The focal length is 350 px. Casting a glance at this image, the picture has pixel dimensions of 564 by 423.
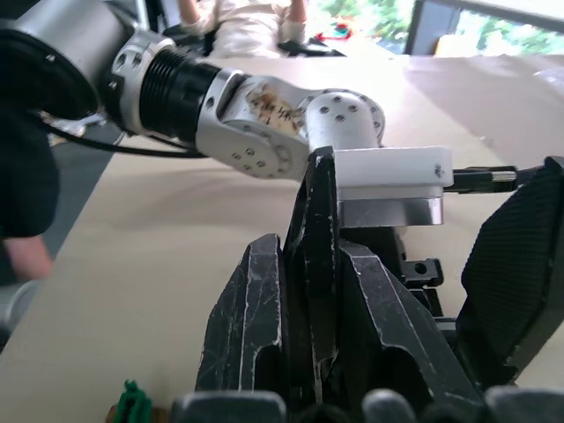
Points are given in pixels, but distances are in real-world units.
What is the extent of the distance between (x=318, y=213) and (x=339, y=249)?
1.1cm

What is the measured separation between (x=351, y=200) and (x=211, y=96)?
0.141 metres

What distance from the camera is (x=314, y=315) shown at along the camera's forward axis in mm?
76

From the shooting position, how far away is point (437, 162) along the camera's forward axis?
4.41 inches

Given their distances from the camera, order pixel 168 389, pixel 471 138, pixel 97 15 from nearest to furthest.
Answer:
pixel 168 389, pixel 97 15, pixel 471 138

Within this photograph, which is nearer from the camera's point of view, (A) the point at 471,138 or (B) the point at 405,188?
(B) the point at 405,188

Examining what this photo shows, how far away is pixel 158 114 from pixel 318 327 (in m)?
0.196

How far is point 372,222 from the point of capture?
0.112m

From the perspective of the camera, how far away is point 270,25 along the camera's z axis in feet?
4.595

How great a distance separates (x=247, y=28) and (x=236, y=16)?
127mm

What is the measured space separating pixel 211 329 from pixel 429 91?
48.5 cm

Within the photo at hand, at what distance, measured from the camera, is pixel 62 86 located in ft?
0.666

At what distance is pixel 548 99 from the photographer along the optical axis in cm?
44.3

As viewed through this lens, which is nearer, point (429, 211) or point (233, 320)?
point (233, 320)

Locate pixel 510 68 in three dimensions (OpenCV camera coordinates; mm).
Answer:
(357, -219, 539)

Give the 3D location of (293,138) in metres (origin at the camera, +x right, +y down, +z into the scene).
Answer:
(0.006, -0.043, 0.214)

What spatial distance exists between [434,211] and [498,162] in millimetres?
260

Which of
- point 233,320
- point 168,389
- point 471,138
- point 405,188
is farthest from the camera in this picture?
point 471,138

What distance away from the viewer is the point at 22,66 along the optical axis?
0.638 ft

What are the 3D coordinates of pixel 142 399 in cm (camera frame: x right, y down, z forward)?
(-5.7, 7.8, 13.9)

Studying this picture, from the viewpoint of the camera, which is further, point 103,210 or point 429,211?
point 103,210

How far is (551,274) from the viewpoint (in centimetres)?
8.5

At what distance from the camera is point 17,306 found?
0.320 m
